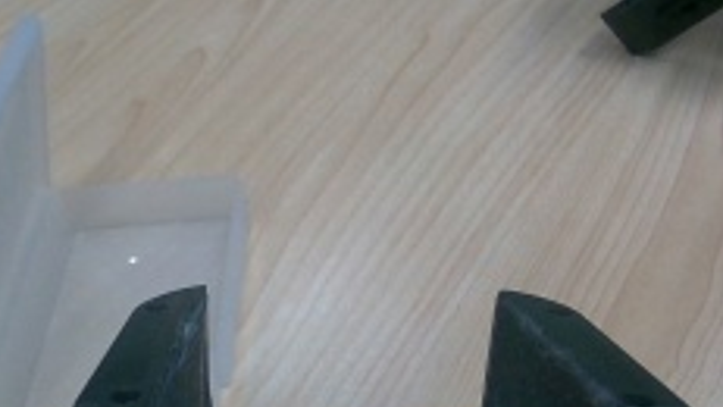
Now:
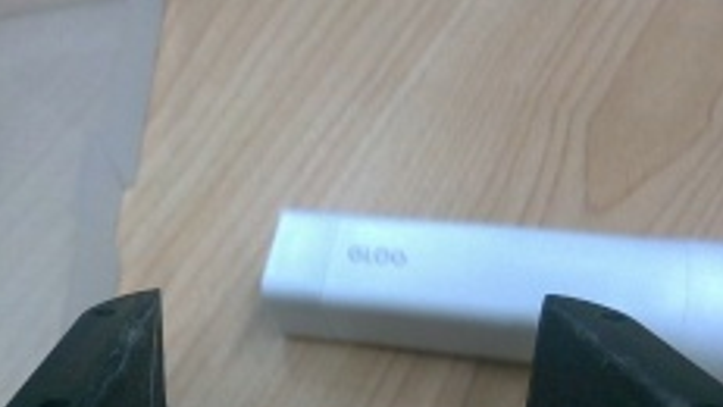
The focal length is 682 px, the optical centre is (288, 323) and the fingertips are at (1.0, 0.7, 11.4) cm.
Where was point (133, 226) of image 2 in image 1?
out of view
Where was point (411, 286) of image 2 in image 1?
out of view
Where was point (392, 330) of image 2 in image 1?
out of view
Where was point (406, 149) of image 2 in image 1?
[448, 369]
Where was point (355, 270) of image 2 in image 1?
out of view
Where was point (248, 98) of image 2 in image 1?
[320, 315]
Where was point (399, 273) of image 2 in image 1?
out of view
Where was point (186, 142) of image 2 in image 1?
[271, 349]
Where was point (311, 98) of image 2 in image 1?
[371, 319]
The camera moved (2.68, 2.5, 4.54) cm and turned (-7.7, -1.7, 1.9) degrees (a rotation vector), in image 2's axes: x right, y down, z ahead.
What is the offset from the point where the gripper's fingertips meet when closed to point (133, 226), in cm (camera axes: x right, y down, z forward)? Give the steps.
In image 1: out of view, so can't triangulate
Depth by eye ≈ 16.3 cm
Right of the camera = (x − centre x) × depth / focal length = (133 − 288) × 16.3 / 682 = -3.7 cm
Down from the camera = (y − centre y) × depth / focal length = (226 − 323) × 16.3 / 682 = -2.3 cm
From the fingertips = (right, down, depth) − fingertips = (-3.7, -2.3, 16.3) − (1.0, 0.7, 11.4) = (-4.7, -3.0, 4.9) cm
Is that point where the fingertips would close? no
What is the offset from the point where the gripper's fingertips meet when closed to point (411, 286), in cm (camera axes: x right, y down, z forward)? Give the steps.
In image 1: out of view, so can't triangulate
Depth by eye ≈ 12.0 cm
Right of the camera = (x − centre x) × depth / focal length = (411 − 288) × 12.0 / 682 = 2.2 cm
Down from the camera = (y − centre y) × depth / focal length = (286 − 323) × 12.0 / 682 = -0.7 cm
From the fingertips = (right, down, depth) − fingertips = (2.2, -0.7, 12.0) − (1.0, 0.7, 11.4) = (1.2, -1.4, 0.6) cm
Is that point where the fingertips would close? maybe
